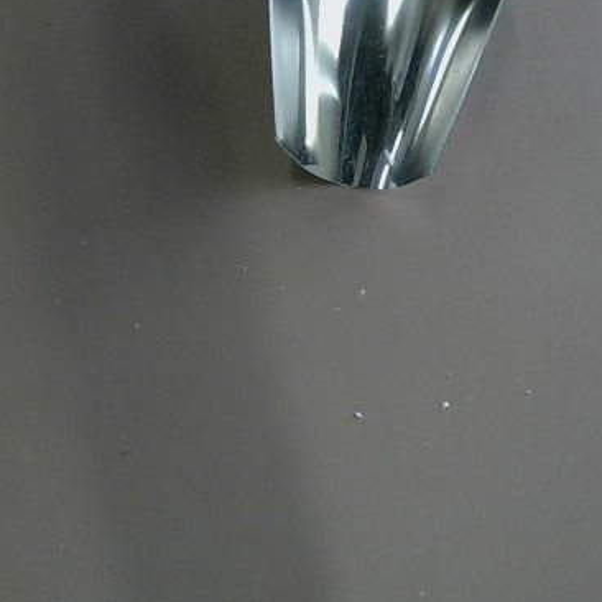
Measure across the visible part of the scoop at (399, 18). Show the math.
Real span ≈ 9.2 cm
Edge pixels: (268, 18), (495, 18)
Span in pixels = 495 - 268 = 227 px
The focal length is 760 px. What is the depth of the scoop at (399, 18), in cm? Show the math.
Distance from the camera = focal length × real span / span in pixels = 760 × 9.2 / 227 = 30.8 cm
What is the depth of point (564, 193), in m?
0.340
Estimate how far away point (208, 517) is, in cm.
34.3
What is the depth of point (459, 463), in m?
0.344
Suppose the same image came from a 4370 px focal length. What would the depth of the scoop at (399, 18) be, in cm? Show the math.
Distance from the camera = focal length × real span / span in pixels = 4370 × 9.2 / 227 = 177.1 cm
